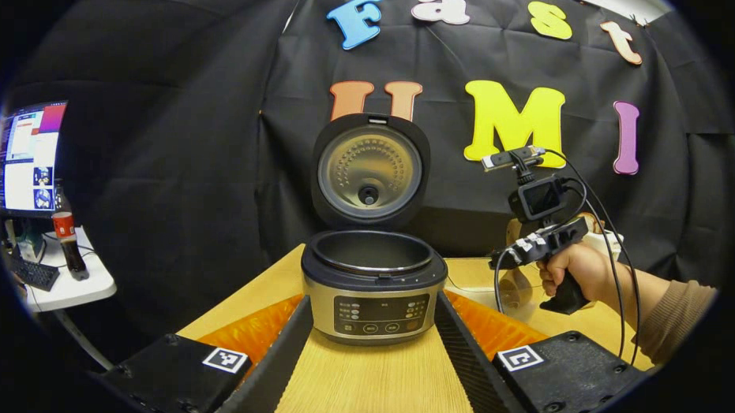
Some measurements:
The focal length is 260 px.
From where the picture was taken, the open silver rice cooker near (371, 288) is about 26.2 centimetres away.
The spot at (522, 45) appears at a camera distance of 52.6 centimetres.
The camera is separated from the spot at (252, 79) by 73.7 centimetres.
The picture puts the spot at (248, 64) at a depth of 70.3 centimetres.
